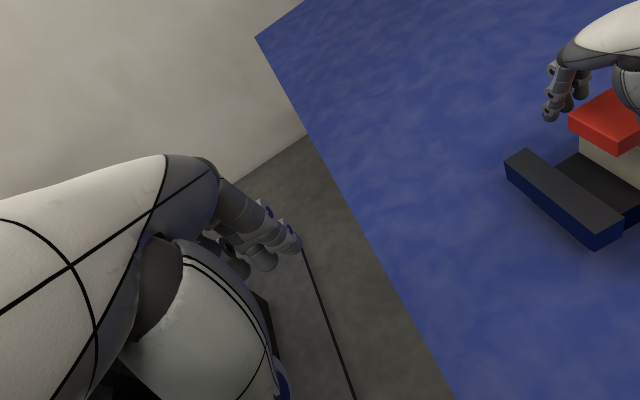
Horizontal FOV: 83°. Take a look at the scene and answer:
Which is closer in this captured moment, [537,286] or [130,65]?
[537,286]

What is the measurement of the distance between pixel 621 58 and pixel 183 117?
209.8 centimetres

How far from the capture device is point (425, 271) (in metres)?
0.48

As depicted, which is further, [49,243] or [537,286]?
[537,286]

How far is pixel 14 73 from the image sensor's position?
5.609 feet

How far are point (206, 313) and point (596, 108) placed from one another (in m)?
0.42

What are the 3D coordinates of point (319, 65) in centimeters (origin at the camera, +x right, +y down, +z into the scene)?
(-0.1, -36.3, 98.0)

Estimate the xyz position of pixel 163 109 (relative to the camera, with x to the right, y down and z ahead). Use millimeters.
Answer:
(-867, -501, 2012)

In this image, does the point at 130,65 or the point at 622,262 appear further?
the point at 130,65

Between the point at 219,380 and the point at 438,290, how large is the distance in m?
0.42

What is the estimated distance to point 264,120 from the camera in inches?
87.81

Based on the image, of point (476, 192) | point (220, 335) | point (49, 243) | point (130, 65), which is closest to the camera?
point (49, 243)

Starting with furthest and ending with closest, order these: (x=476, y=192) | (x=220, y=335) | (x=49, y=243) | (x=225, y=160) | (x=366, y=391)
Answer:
1. (x=225, y=160)
2. (x=366, y=391)
3. (x=476, y=192)
4. (x=220, y=335)
5. (x=49, y=243)

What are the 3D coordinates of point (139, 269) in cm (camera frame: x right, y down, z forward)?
(-3.7, 1.4, 7.5)

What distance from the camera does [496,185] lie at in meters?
0.51

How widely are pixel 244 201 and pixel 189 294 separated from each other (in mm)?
80

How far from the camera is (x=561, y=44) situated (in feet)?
1.99

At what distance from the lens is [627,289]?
36.6cm

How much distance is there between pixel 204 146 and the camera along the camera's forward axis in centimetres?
222.0

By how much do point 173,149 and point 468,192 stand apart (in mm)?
2000

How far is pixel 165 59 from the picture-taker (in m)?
1.86

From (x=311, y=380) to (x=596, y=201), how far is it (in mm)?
1208

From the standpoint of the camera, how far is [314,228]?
183.3cm
